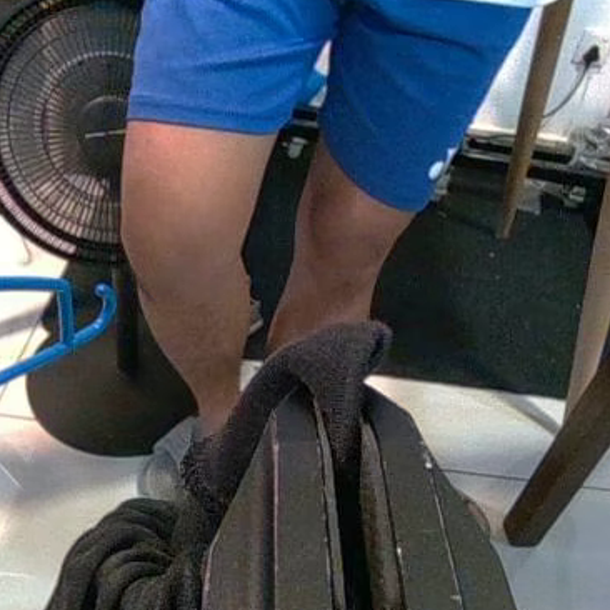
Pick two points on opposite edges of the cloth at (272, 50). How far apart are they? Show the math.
Physical span ≈ 29.5 cm
Edges: (144, 11), (476, 112)
Span in pixels = √((476 − 144)² + (112 − 11)²) = 347 px
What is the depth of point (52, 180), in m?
0.788
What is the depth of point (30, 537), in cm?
86.0
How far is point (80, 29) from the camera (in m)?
0.752
